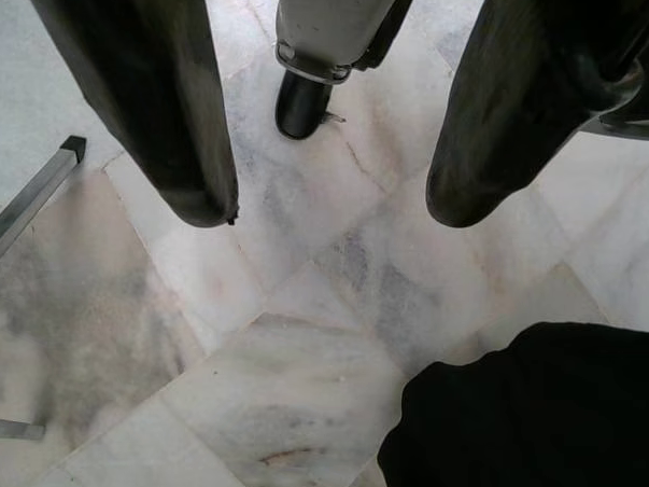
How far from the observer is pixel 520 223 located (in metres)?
0.698

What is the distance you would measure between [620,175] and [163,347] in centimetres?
79.1

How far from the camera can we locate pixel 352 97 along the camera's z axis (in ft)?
2.101

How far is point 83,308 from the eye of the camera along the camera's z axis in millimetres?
622

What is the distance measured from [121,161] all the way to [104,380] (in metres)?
0.326

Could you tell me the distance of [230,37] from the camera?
608 millimetres

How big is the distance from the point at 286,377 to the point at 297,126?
1.248ft

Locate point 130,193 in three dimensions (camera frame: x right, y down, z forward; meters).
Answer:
(-0.278, -0.072, 0.615)

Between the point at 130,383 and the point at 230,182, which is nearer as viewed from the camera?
the point at 230,182

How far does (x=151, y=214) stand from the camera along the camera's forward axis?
2.041 feet

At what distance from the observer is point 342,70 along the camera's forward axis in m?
0.467

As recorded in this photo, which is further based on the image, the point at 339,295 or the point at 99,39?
the point at 339,295

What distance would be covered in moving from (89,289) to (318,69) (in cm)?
44.9

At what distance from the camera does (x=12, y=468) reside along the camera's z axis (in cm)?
62.5

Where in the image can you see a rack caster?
(302, 99)

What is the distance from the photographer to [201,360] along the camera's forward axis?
650mm

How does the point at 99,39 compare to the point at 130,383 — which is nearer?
the point at 99,39

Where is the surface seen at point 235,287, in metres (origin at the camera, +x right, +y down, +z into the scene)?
(-0.134, 0.066, 0.647)
